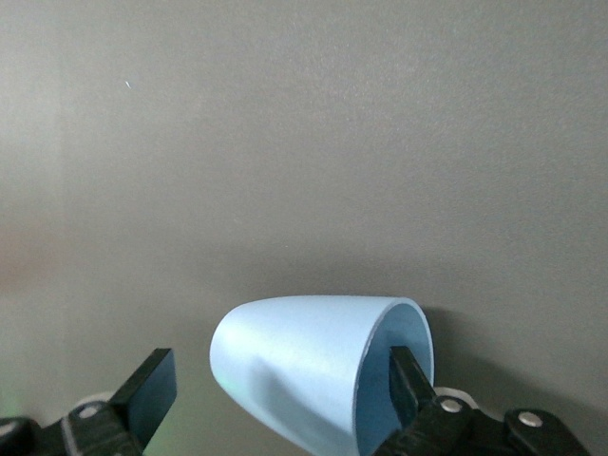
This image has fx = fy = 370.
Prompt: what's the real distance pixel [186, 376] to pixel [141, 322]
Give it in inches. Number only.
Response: 2.9

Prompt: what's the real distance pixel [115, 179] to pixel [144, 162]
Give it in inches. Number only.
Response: 2.0

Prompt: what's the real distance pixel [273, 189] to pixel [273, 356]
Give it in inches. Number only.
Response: 4.4

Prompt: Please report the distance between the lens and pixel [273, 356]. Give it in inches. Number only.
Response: 6.7

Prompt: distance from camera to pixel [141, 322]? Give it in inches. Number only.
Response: 13.7

